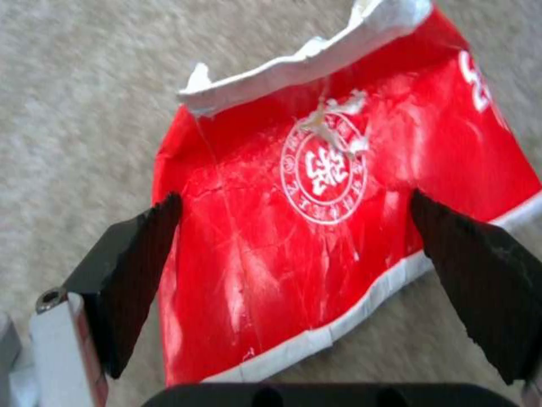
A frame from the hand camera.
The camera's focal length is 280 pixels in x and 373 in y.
Report the point-to-point distance between the red packet near x=339, y=226 and point x=188, y=249. (Unit: mm)
Answer: ~70 mm
What's the length of the vector from point x=4, y=138 to point x=192, y=166? (Unit: mm)
Answer: ~102 mm
Estimate the camera's range to the red packet near x=339, y=226. (Unit: mm)
Answer: ~127 mm
depth of point x=192, y=166
(Unit: mm)
Answer: ~139 mm
i need the depth for point x=289, y=226
(Unit: mm)
Answer: ~126 mm
